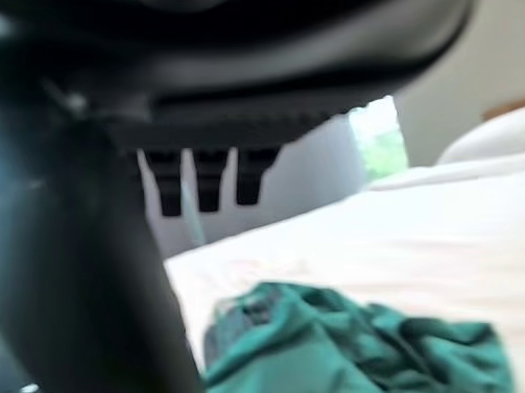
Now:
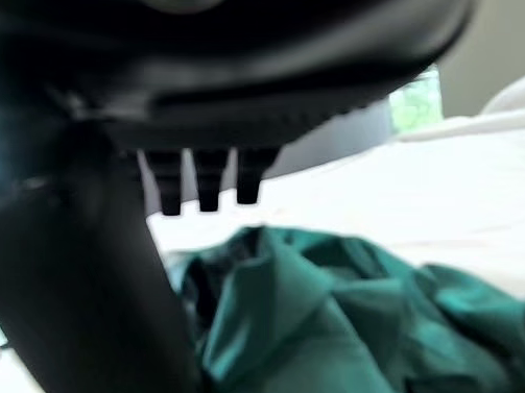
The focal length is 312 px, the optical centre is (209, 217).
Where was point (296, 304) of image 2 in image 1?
[313, 338]
